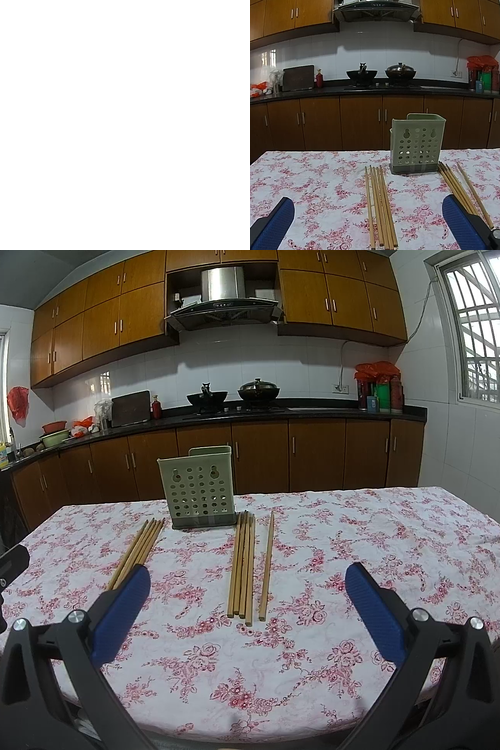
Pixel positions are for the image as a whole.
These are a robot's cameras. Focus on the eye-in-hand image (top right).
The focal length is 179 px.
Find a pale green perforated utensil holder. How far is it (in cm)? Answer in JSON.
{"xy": [416, 143], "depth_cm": 42.5}
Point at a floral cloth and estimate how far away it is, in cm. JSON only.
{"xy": [317, 189], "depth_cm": 38.9}
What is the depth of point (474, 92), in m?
1.61
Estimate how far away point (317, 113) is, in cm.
158.0
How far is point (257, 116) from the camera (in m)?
1.58
